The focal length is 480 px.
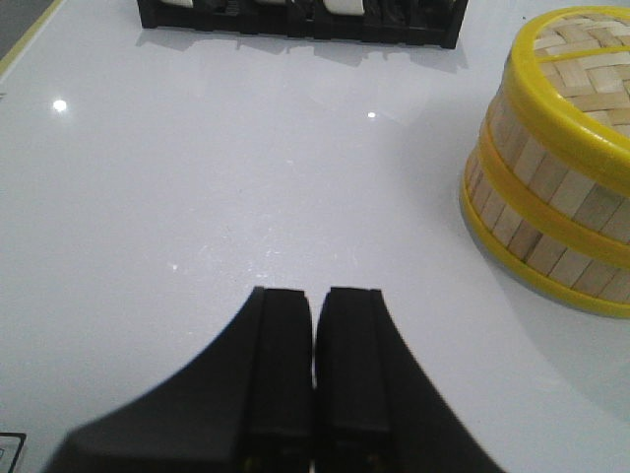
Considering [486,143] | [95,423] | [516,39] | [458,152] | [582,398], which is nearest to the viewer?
[95,423]

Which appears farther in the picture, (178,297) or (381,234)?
(381,234)

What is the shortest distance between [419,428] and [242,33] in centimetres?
62.3

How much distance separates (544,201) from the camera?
0.34 metres

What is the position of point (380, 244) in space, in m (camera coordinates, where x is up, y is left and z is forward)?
(-0.025, -0.054, 0.403)

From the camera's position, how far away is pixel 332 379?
84 mm

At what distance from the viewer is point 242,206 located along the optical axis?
422 millimetres

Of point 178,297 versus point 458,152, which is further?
point 458,152

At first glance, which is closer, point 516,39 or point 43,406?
point 43,406

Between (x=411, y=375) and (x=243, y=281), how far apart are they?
0.966ft

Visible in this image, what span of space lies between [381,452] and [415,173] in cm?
40.8

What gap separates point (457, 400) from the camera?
1.049 feet

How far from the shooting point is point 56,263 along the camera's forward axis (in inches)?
14.69

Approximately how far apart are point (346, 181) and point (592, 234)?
206 mm

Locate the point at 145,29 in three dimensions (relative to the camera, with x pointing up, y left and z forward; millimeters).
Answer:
(237, 218, 621)

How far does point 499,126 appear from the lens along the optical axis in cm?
36.9

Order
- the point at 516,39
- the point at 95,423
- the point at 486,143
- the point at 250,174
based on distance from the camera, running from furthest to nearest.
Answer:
1. the point at 250,174
2. the point at 486,143
3. the point at 516,39
4. the point at 95,423

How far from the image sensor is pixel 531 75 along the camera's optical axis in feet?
1.08

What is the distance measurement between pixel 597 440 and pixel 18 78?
62.7 centimetres

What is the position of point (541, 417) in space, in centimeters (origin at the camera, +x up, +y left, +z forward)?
(-13.1, -14.6, 31.5)

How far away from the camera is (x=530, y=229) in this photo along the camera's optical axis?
14.12 inches

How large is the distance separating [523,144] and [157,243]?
0.940 feet

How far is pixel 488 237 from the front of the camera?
39.9 centimetres
